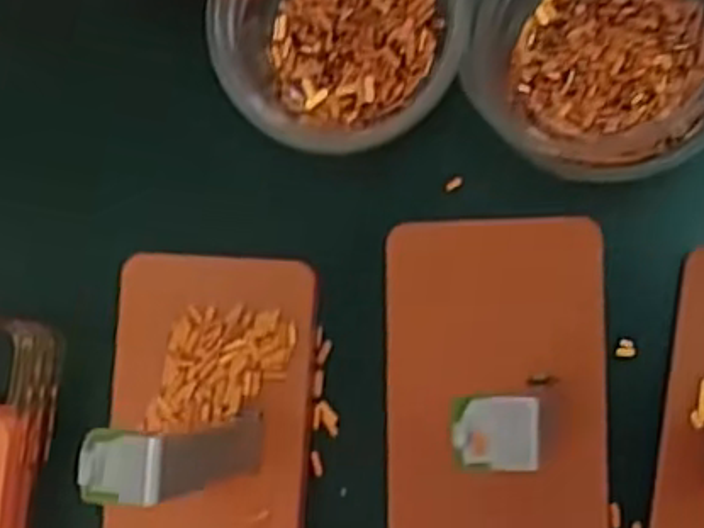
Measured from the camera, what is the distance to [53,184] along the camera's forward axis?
22.43 inches

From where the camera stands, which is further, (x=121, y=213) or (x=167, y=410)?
(x=121, y=213)

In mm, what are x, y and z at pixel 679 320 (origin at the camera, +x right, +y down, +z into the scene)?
(144, 25, 448)

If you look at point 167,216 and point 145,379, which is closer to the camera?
point 145,379

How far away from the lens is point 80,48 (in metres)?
0.565

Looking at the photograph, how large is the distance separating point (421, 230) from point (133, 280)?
0.144m

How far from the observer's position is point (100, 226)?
0.574m

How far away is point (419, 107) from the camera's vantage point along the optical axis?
0.444m

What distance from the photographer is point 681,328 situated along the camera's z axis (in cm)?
44.7

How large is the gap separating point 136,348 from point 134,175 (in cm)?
11.4

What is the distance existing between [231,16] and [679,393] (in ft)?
0.842

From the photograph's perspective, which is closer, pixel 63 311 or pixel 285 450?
pixel 285 450

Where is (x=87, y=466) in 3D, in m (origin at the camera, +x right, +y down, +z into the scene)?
(-0.098, 0.075, 0.389)

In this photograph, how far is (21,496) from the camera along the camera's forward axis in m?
0.509

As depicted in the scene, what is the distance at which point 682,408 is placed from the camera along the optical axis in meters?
0.442

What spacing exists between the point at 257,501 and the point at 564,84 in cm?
23.6

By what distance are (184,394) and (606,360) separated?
19.7cm

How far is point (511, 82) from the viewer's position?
0.448m

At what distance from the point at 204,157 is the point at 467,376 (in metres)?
0.203

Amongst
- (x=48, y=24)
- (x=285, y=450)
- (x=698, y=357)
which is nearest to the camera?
(x=698, y=357)

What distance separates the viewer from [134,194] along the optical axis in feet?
1.887

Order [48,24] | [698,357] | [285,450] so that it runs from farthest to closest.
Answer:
[48,24] > [285,450] > [698,357]

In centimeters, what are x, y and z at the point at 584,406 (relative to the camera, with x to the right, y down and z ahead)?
(10.3, 6.3, 45.3)
